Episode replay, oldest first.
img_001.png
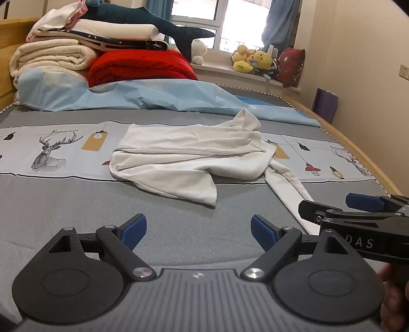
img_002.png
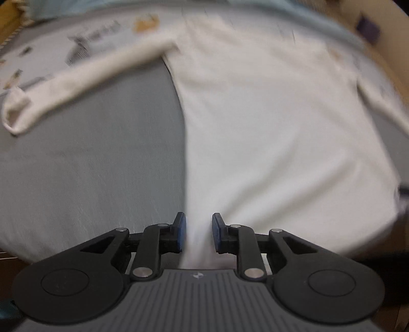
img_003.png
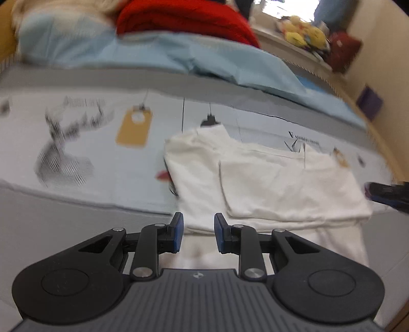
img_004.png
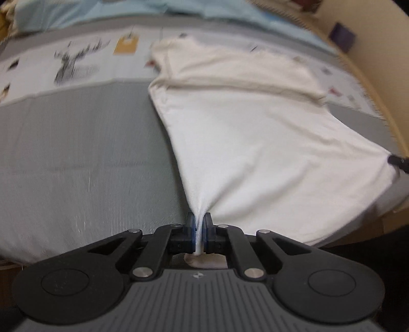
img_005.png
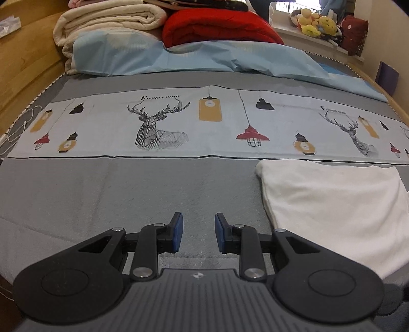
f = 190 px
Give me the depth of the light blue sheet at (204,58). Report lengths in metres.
approx. 0.731 m
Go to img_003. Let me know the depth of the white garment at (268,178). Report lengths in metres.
approx. 0.382 m
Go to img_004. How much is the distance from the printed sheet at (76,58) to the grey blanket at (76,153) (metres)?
approx. 0.331 m
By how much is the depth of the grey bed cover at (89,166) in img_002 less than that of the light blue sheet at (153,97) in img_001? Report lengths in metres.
0.603 m
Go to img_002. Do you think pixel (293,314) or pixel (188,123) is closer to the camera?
pixel (293,314)
